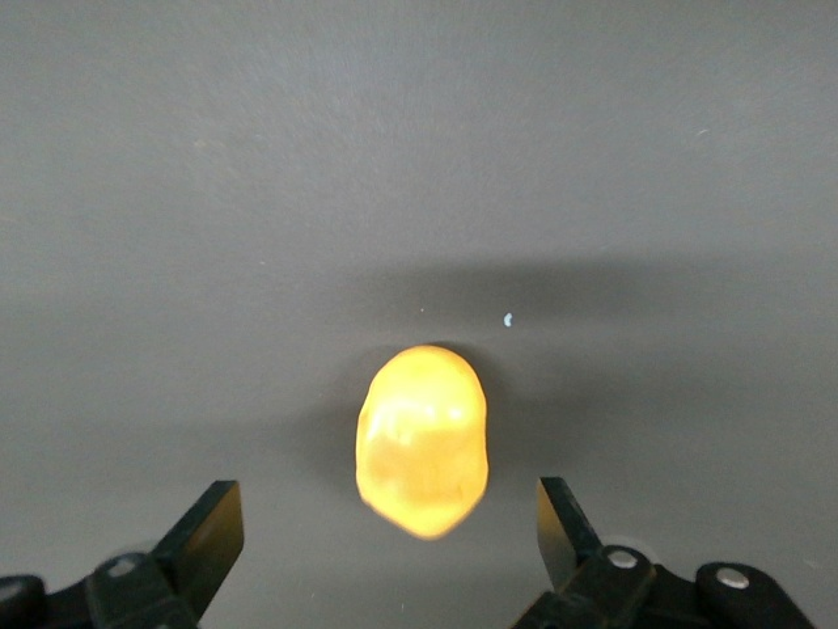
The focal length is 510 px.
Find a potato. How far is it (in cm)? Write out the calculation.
Pixel: (423, 439)
Edges: (422, 346), (422, 537)
Size in the image = 537 − 346 = 191 px
True size ≈ 8.7 cm
Distance = focal length × true size ÷ size in the image = 510 × 8.7 ÷ 191 = 23.2 cm
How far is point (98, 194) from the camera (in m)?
0.237
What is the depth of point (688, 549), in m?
0.281
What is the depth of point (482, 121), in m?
0.228
